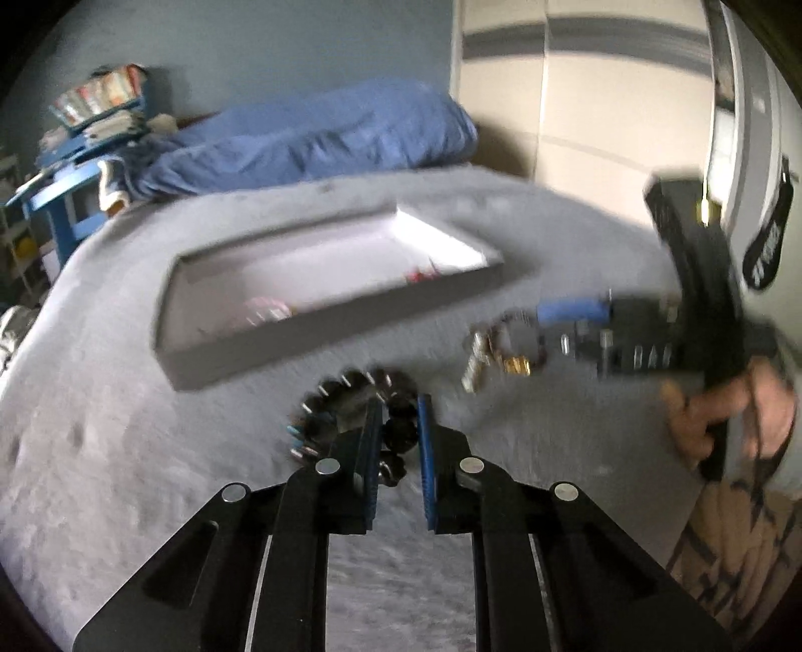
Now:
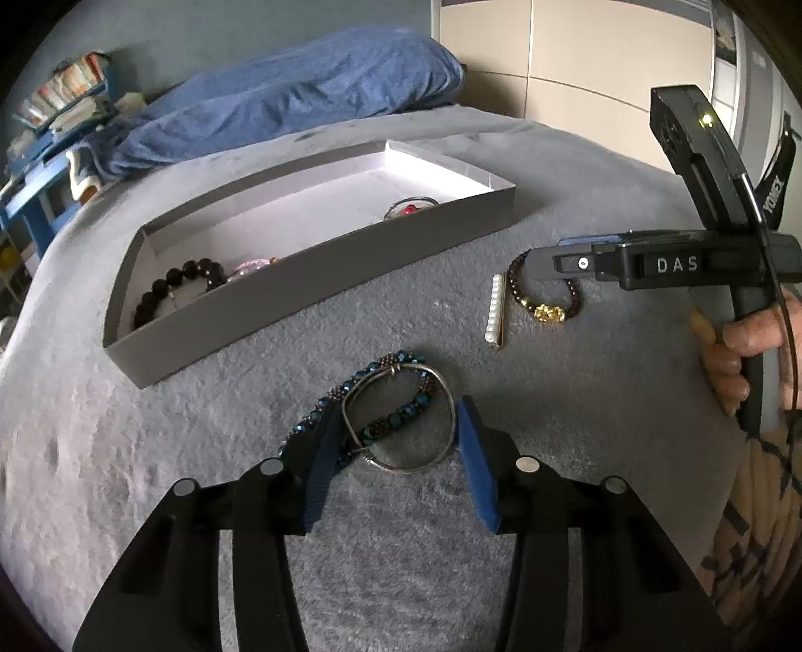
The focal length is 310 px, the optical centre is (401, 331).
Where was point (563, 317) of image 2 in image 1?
[528, 367]
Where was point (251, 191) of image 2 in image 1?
[278, 240]
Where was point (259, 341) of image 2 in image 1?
[282, 368]
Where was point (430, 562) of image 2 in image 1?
[402, 538]
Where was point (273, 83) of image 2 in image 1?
[300, 129]
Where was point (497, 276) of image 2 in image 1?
[478, 333]
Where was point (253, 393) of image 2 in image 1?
[277, 407]
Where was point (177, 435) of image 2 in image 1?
[208, 432]
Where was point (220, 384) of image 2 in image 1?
[248, 397]
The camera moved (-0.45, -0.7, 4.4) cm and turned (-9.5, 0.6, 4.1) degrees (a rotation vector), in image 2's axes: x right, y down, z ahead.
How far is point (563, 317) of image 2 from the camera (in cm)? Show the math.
Match in image 1: (528, 367)
Lens distortion: too large to triangulate
Estimated depth ≈ 15.4 cm
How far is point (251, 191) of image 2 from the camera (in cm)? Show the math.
Match in image 1: (278, 240)
Lens distortion: too large to triangulate
Estimated depth ≈ 26.3 cm
